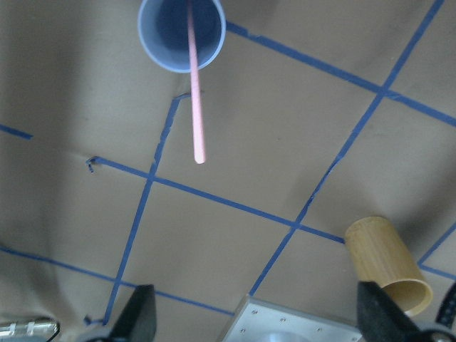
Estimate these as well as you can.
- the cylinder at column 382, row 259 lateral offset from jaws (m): 0.20 to the right
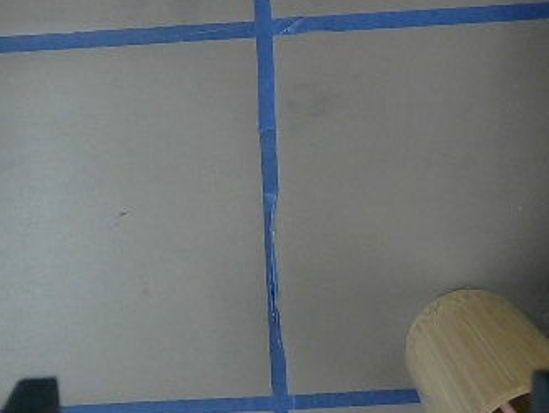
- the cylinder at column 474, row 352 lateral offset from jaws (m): 0.12 to the right
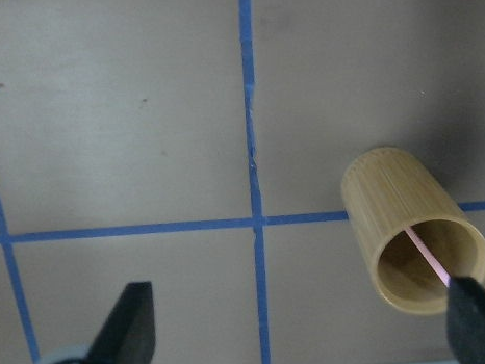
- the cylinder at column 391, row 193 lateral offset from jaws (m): 0.09 to the right
